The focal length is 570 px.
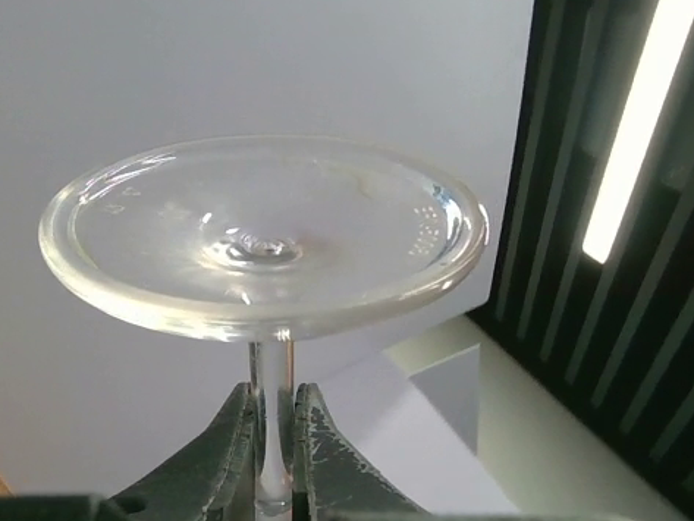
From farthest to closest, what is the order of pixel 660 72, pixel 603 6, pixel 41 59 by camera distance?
pixel 603 6 > pixel 660 72 > pixel 41 59

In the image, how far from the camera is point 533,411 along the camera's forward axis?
8.271 feet

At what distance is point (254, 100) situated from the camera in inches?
28.28

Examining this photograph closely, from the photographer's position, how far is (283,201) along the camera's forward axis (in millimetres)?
149

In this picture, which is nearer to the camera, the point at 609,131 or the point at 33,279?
the point at 33,279

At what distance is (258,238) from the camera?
135 mm

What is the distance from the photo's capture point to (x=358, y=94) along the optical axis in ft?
2.589

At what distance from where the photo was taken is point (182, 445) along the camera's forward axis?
40.17 inches

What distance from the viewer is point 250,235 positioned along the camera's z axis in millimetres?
136

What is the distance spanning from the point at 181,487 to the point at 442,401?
1.461 m

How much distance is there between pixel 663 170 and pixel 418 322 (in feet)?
3.338

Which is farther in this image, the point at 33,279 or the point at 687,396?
the point at 687,396

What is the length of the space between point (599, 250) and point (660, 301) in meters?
0.257

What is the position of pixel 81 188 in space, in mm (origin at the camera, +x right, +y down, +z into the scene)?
(-67, -18, 142)

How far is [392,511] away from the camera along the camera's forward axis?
0.235 ft

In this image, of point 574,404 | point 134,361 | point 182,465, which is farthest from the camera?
point 574,404

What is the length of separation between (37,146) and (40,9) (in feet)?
0.461

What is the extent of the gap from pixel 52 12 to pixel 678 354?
2044mm

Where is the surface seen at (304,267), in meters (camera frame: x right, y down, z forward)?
(-0.009, 0.002, 0.126)

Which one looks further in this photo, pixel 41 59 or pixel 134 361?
pixel 134 361

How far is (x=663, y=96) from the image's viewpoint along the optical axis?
5.128 ft

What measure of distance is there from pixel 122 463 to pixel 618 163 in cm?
158.1

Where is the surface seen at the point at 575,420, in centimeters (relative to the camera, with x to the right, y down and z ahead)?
(98.7, 69.2, 247.2)
